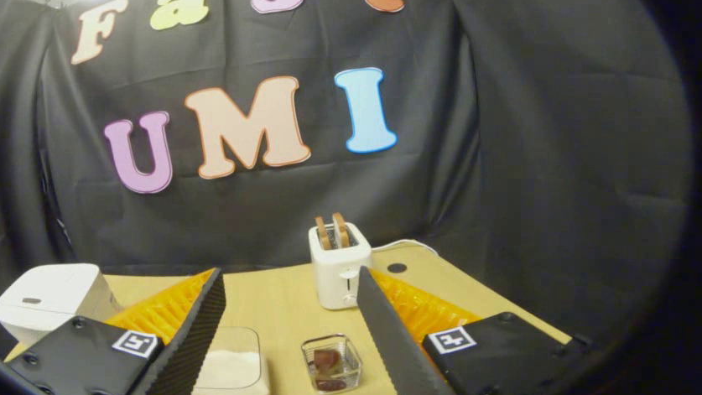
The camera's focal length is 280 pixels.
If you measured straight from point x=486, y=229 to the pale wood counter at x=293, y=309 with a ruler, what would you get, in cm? 81.6 cm.
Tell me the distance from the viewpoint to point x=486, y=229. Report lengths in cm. 100.8 cm.
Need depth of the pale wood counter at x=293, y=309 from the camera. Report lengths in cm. 60.0 cm.
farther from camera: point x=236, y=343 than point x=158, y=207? No.
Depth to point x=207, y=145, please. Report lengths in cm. 73.5 cm.
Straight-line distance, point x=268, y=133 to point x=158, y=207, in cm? 47.2 cm.
